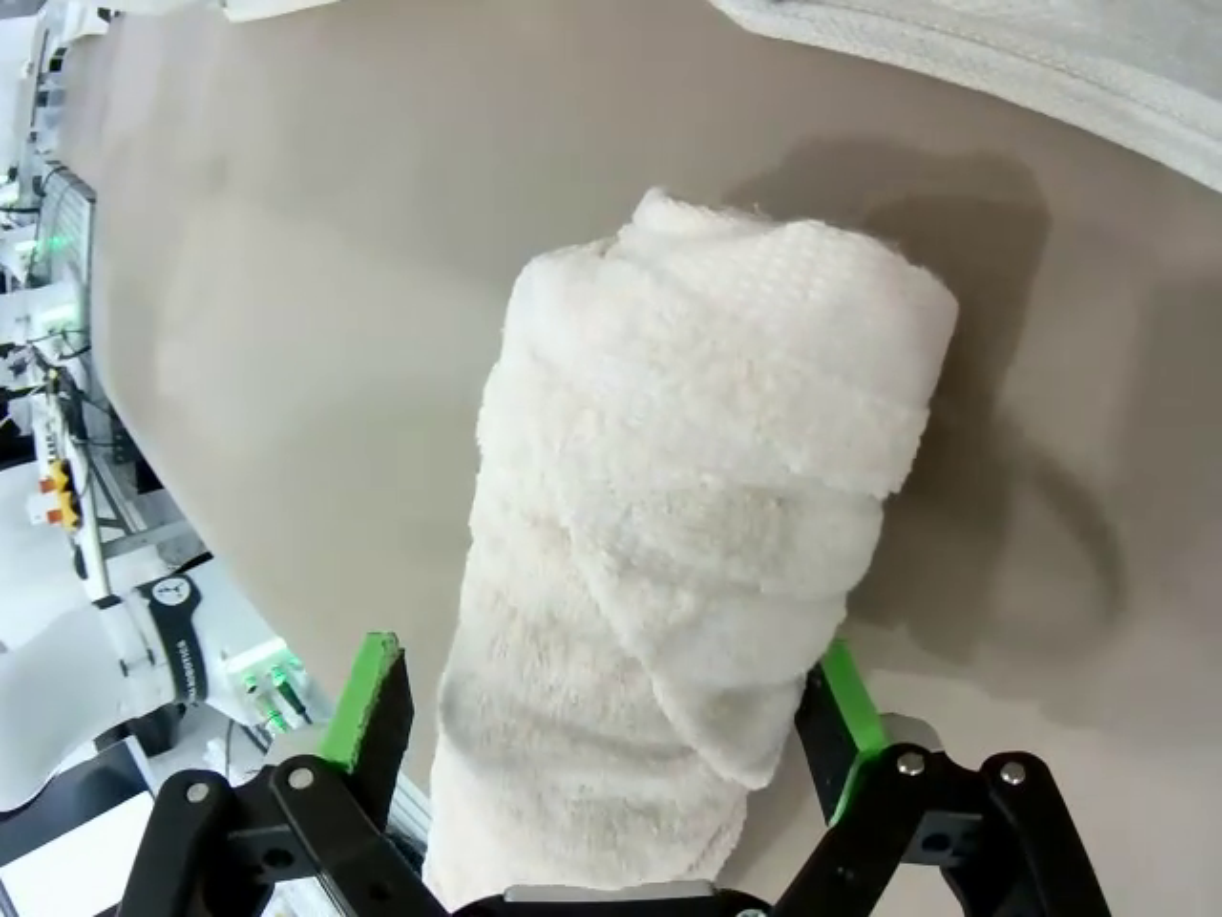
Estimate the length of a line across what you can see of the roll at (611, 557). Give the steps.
Actual span ≈ 6.8 cm
Edge pixels: (471, 517), (840, 622)
Span in the image = √((840 − 471)² + (622 − 517)²) = 384 px
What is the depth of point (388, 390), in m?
0.24
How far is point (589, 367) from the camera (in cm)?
9.5
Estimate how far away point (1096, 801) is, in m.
0.12
